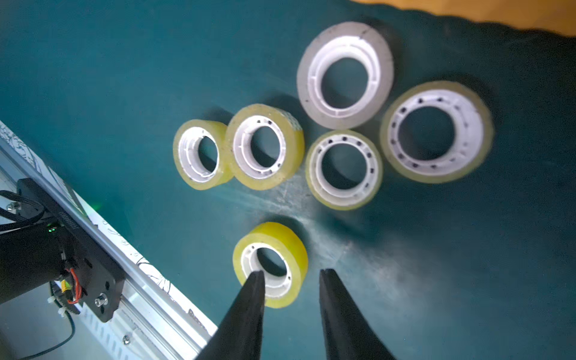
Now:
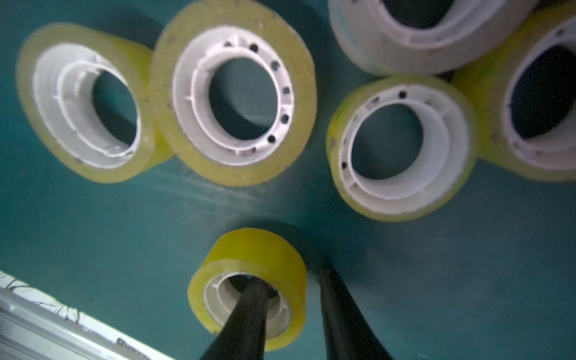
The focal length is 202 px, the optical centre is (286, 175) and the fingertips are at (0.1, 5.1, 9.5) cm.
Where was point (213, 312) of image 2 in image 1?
[245, 272]
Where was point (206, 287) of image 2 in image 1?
[239, 255]
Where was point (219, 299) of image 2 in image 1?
[250, 265]
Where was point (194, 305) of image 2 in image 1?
[236, 266]
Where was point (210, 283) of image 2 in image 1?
[242, 253]
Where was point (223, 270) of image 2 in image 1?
[254, 242]
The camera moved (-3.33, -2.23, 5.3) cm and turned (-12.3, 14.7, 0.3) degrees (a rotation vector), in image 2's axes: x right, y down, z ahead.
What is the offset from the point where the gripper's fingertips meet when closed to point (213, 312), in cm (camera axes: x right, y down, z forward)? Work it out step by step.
Same point in image 1: (245, 272)
Lens distortion: small
Without the rotation = (245, 272) rotated by (12.3, -14.7, -0.3) degrees = (193, 229)
Disparity in y = 229 - 312 = -83 px
Pixels from centre = 229 - 175 = 54 px
Depth = (focal length * move down - pixels from centre * move ahead) / disparity = (202 * (-2.23) - 54 * 5.3) / (-83) = (-450.46 - 286.2) / (-83) = -736.66 / (-83) = 8.9 cm
Right of the camera: about -3.2 cm
Down from the camera: about 5.6 cm
Offset = (right, down, depth) - fingertips = (-3.2, 5.6, 8.9) - (0.1, 5.1, 9.5) = (-3.3, 0.5, -0.6) cm
If I closed now, would that point be between the fingertips? maybe
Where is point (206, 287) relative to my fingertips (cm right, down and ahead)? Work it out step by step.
Same point in image 1: (239, 255)
Lens distortion: small
Without the rotation = (239, 255) rotated by (12.3, -14.7, -0.3) degrees = (185, 213)
Disparity in y = 213 - 287 = -74 px
Pixels from centre = 213 - 175 = 38 px
Depth = (focal length * move down - pixels from centre * move ahead) / disparity = (202 * (-2.23) - 38 * 5.3) / (-74) = (-450.46 - 201.4) / (-74) = -651.86 / (-74) = 8.8 cm
Right of the camera: about -3.5 cm
Down from the camera: about 4.6 cm
Offset = (right, down, depth) - fingertips = (-3.5, 4.6, 8.8) - (0.1, 5.1, 9.5) = (-3.6, -0.5, -0.7) cm
If I closed now, would that point be between the fingertips? maybe
